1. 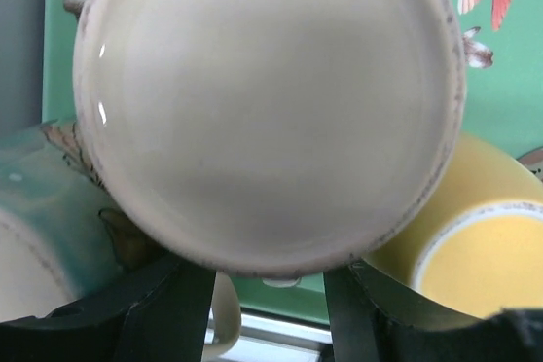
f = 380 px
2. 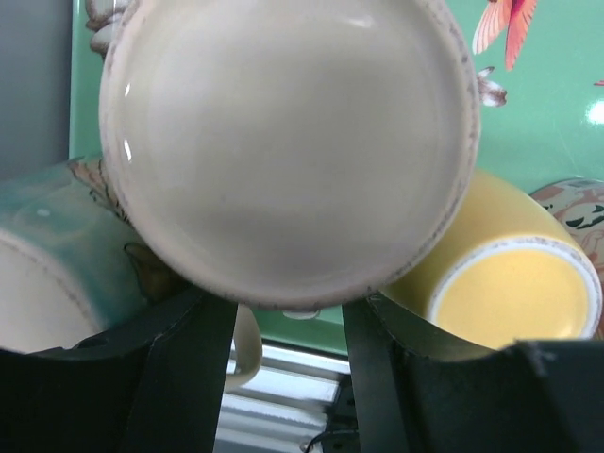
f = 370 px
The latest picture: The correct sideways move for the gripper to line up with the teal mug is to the left.
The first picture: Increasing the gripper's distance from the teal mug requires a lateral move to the right.
